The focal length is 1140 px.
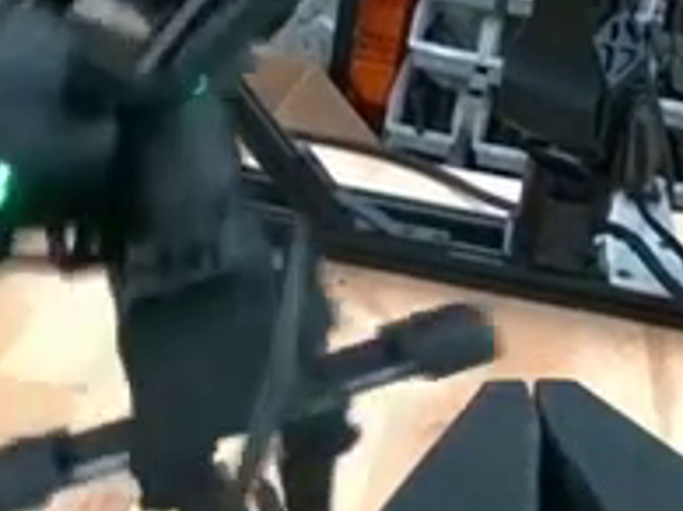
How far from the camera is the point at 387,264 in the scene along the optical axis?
684 millimetres

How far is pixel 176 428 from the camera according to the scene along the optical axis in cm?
34.3

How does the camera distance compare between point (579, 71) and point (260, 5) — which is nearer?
point (260, 5)

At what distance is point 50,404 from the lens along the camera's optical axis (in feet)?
1.74

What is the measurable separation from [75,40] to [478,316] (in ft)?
0.50

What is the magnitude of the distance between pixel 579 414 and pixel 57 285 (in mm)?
555

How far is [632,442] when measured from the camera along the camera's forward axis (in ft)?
0.29

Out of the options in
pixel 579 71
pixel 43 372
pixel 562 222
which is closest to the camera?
pixel 43 372

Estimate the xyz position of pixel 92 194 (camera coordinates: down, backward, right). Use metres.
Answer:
(-0.018, -0.343, -0.073)

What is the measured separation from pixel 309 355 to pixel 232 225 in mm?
48

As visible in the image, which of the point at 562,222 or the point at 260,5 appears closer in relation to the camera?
the point at 260,5

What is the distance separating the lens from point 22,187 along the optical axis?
0.32 m

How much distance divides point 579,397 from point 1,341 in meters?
0.50

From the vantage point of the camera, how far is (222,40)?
34.1 cm

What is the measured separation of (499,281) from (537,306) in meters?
0.03

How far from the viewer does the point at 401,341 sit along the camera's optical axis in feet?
1.21

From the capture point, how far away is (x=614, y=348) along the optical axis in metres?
0.64

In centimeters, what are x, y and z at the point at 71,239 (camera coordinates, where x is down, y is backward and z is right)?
(-0.5, -34.9, -8.1)

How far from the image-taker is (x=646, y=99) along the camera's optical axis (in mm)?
636

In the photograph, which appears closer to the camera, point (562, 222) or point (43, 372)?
point (43, 372)

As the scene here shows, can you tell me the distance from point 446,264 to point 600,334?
100 millimetres

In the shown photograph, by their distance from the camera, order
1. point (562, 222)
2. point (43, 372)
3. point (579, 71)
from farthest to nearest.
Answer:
point (562, 222), point (579, 71), point (43, 372)

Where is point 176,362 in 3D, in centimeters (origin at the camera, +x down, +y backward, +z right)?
(3.1, -33.6, -4.7)
